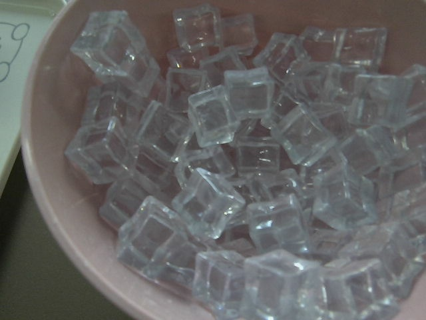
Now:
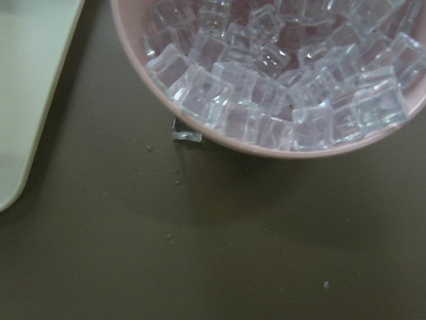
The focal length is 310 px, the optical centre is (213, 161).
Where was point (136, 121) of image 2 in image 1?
hidden
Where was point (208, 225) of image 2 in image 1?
out of view
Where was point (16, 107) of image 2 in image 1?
out of view
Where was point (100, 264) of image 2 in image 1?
out of view
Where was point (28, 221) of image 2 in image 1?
out of view
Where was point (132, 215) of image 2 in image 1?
out of view
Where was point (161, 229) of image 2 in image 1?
out of view
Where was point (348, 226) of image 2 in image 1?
out of view
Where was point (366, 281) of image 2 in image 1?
out of view
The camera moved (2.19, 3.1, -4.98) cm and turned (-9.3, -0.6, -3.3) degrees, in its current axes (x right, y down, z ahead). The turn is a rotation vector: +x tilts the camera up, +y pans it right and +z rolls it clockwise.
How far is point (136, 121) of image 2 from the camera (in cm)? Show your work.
In image 1: hidden, so can't triangulate
Depth ~ 25.4 cm
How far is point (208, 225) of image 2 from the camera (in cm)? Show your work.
In image 1: out of view, so can't triangulate
Depth ~ 23.8 cm
